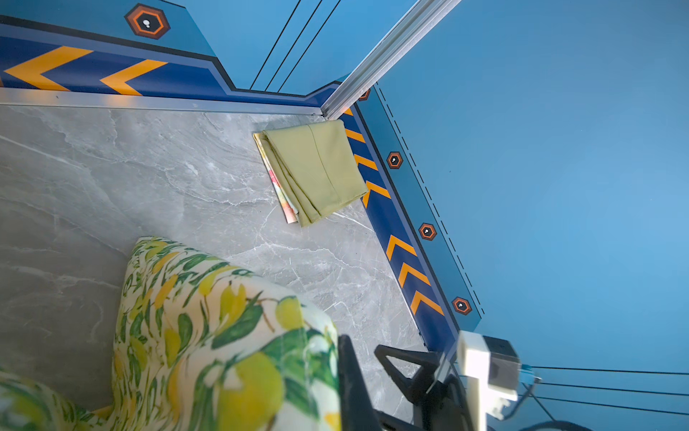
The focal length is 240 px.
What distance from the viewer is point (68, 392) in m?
0.238

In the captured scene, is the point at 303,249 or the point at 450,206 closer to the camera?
the point at 303,249

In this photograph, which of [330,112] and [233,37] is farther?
[330,112]

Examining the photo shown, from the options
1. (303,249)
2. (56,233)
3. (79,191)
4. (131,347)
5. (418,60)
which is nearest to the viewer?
(131,347)

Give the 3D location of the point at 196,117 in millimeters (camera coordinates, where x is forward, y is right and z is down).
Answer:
(424, -244, -154)

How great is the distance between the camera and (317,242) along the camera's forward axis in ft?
1.676

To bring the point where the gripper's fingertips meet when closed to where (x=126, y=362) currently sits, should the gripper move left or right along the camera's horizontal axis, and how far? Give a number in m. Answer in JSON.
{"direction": "left", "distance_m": 0.183}

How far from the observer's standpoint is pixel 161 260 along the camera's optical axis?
198 millimetres

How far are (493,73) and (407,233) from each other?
0.385 meters

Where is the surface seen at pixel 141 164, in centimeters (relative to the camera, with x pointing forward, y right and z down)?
(34.5, -27.8, -6.2)

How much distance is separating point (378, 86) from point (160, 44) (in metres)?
0.466

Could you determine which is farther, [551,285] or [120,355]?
[551,285]

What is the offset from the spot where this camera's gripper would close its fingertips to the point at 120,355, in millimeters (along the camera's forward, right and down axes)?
(133, -202, 76)

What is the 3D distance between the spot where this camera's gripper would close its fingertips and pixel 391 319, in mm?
547

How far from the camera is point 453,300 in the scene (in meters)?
0.633

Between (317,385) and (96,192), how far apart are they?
0.384 metres

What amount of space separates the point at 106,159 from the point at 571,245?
78.1 cm

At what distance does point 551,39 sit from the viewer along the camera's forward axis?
41.6cm

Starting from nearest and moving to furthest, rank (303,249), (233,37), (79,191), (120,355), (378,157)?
(120,355) → (79,191) → (233,37) → (303,249) → (378,157)

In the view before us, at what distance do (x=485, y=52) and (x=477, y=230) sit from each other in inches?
13.65

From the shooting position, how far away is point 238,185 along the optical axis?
1.426ft

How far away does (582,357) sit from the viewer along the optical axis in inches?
19.34

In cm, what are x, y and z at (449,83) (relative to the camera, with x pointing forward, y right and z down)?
(52.6, 24.9, -26.2)

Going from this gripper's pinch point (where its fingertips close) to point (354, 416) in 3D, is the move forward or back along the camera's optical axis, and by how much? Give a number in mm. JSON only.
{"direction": "back", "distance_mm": 35}

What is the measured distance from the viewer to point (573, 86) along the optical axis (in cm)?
41.2

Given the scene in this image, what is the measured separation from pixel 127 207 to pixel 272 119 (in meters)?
0.320

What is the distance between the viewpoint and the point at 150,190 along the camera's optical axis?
1.121 ft
